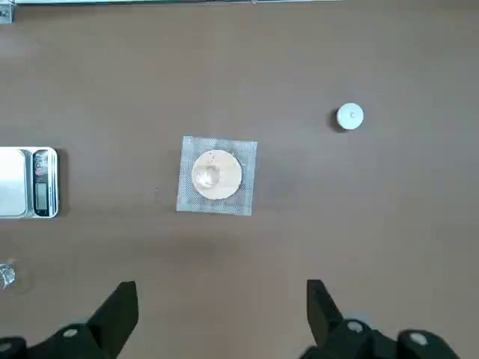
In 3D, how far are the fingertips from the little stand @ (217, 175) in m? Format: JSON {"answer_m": 0.329}
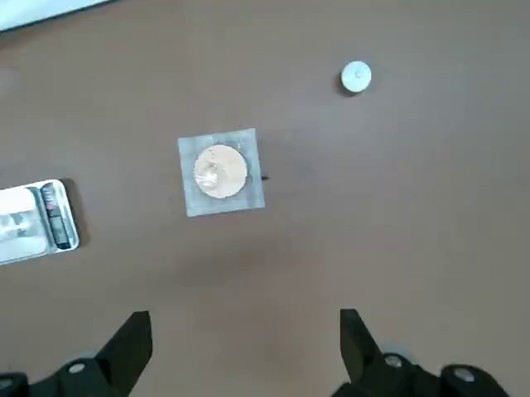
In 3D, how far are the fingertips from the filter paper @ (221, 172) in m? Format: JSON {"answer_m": 0.361}
